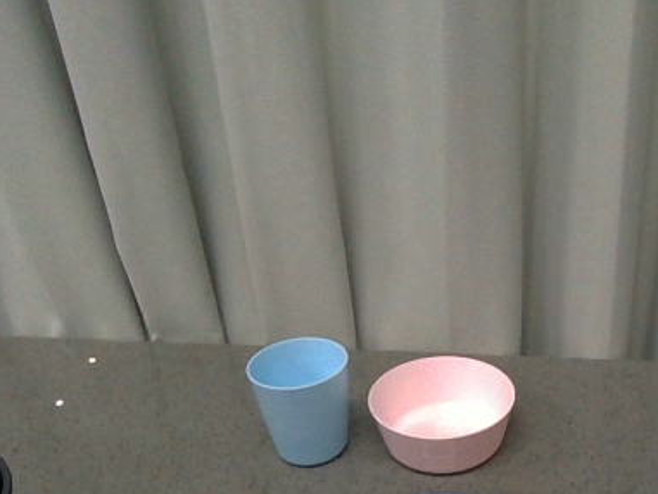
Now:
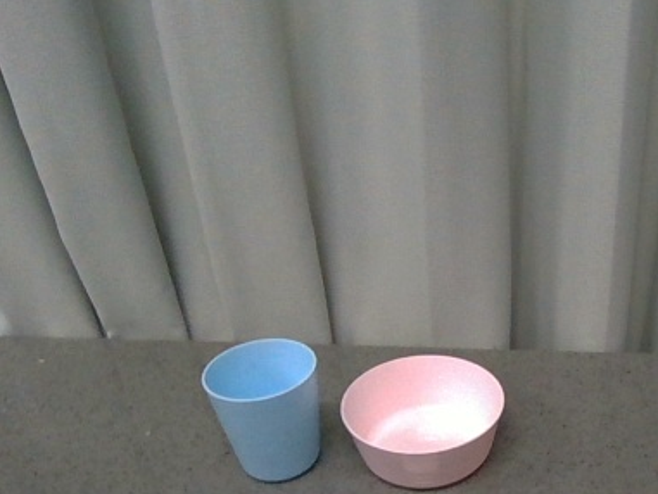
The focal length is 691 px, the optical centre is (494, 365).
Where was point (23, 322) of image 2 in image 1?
[75, 325]
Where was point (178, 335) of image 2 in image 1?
[216, 339]
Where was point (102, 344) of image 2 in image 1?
[147, 346]
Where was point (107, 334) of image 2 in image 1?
[151, 337]
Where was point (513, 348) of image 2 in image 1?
[524, 353]
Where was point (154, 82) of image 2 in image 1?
[206, 109]
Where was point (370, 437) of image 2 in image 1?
[395, 425]
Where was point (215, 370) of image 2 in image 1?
[257, 363]
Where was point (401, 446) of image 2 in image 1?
[422, 433]
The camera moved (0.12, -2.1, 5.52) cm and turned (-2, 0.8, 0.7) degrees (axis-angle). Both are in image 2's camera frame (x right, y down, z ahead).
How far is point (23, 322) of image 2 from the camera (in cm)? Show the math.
In image 1: (75, 325)
Lens distortion: small
Without the rotation = (75, 325) rotated by (2, -0.8, -0.7) degrees = (60, 306)
Shift in x = 60 - 23 = 37 px
Pixels from centre = 60 - 494 = -434 px
Depth = (focal length * move right - pixels from centre * move ahead) / shift = (691 * 0.12 - (-434) * 5.52) / 37 = (82.92 - (-2395.68)) / 37 = 2478.6 / 37 = 67.0 cm
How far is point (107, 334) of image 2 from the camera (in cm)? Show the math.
In image 1: (151, 337)
Lens distortion: small
Without the rotation = (151, 337) rotated by (2, -0.8, -0.7) degrees = (138, 317)
Shift in x = 138 - 107 = 31 px
Pixels from centre = 138 - 494 = -356 px
Depth = (focal length * move right - pixels from centre * move ahead) / shift = (691 * 0.12 - (-356) * 5.52) / 31 = (82.92 - (-1965.12)) / 31 = 2048.04 / 31 = 66.1 cm
